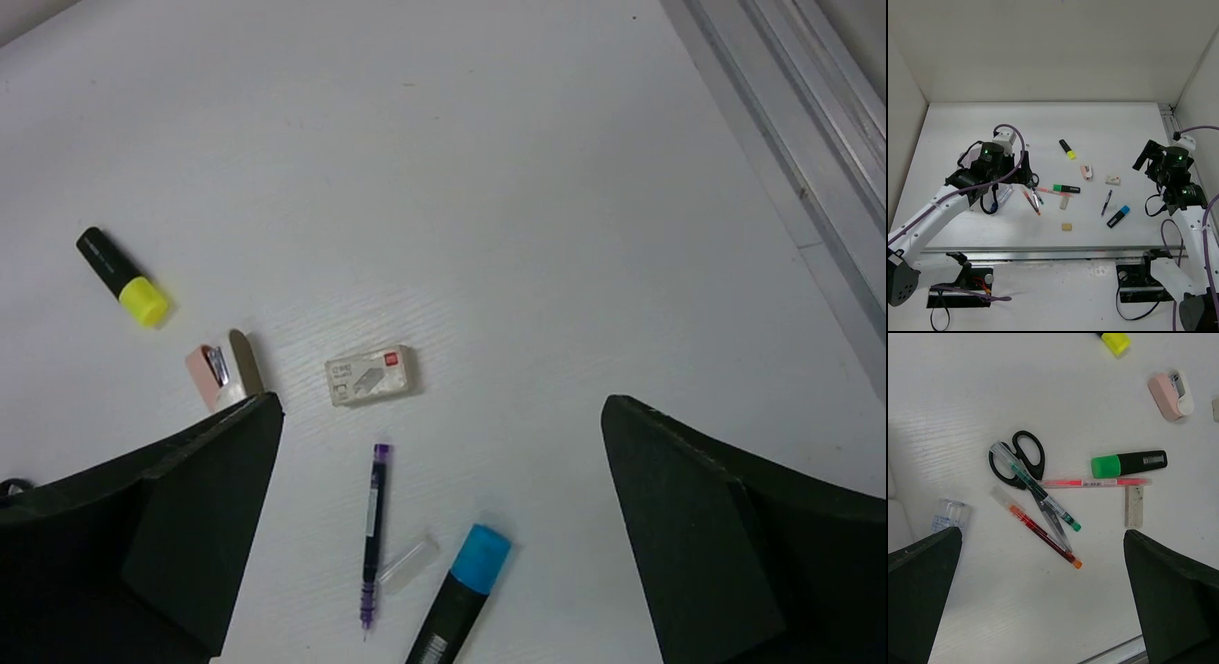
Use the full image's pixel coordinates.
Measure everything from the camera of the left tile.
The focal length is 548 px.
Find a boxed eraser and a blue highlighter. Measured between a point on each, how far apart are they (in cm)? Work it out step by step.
Boxed eraser: pixel (371, 375), depth: about 35.3 cm
Blue highlighter: pixel (464, 595), depth: about 31.7 cm
Difference in the image plane: about 13.8 cm
Depth difference = 35.3 - 31.7 = 3.6 cm
Straight-line distance = sqrt(difference in the image plane^2 + depth difference^2) = sqrt(13.8^2 + 3.6^2) = 14.3 cm
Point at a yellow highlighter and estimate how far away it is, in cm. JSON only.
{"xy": [122, 281], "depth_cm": 41.4}
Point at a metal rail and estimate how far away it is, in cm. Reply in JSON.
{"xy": [790, 153], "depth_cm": 34.5}
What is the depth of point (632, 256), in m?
0.340
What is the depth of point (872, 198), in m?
0.329
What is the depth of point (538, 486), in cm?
33.2
